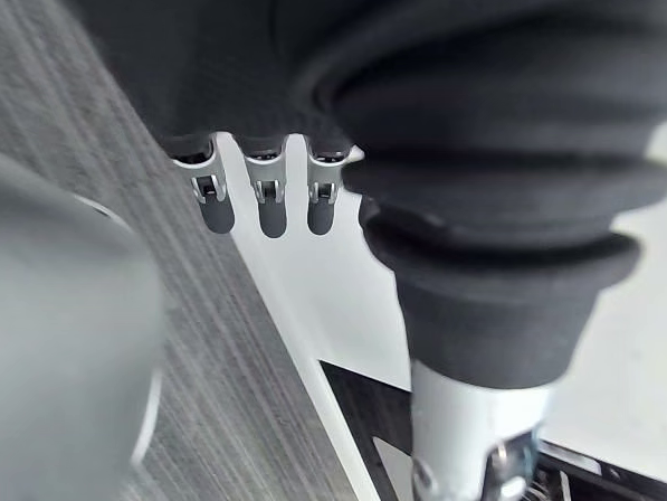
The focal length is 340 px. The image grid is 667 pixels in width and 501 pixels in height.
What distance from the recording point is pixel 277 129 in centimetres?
8.3

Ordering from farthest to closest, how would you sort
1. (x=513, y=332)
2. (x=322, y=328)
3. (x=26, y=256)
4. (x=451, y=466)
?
(x=322, y=328) > (x=26, y=256) > (x=451, y=466) > (x=513, y=332)

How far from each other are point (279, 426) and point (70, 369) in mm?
662

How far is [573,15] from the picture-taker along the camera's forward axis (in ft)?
0.137

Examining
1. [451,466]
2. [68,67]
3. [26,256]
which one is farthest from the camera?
[68,67]

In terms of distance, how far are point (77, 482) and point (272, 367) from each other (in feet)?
1.879

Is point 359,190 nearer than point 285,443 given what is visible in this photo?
Yes

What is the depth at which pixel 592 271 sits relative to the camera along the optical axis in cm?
5.7

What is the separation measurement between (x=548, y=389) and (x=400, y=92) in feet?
0.227

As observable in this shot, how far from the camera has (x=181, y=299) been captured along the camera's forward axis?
625mm

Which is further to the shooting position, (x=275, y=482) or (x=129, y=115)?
(x=275, y=482)

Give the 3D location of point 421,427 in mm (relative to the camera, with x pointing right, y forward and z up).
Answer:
(24, 89, -48)

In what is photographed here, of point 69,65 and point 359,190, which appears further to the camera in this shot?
point 69,65

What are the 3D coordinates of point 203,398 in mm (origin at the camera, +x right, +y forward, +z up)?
(-252, 652, -289)

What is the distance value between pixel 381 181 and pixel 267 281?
72.2cm

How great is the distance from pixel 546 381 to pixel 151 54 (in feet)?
0.336

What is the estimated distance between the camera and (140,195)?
0.582 m

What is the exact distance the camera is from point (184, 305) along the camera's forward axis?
0.627 meters

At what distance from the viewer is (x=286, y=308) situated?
76.6 centimetres

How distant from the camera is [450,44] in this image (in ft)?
0.162

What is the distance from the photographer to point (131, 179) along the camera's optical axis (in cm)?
57.4

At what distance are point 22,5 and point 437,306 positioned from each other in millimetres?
750

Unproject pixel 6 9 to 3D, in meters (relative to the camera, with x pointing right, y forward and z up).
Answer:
(-0.480, 0.495, 0.353)
